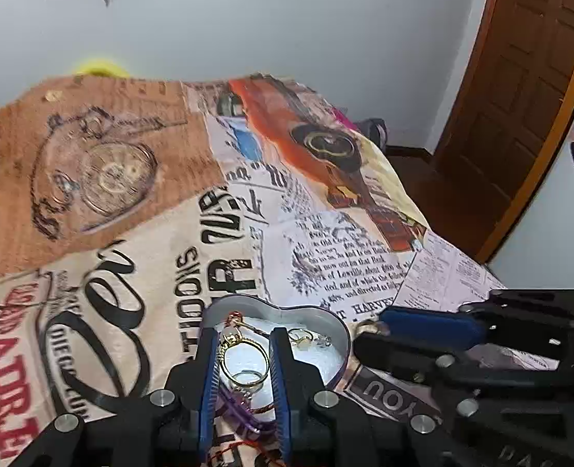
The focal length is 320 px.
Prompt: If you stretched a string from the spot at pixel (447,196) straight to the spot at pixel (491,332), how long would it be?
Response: 198 cm

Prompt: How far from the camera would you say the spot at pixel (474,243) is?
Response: 153 cm

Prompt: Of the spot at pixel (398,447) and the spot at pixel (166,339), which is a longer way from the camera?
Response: the spot at pixel (166,339)

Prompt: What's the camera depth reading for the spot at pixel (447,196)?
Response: 185 cm

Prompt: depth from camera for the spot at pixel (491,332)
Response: 13 cm

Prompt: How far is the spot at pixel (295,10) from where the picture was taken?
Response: 117 cm

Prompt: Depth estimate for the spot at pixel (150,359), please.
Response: 20 cm

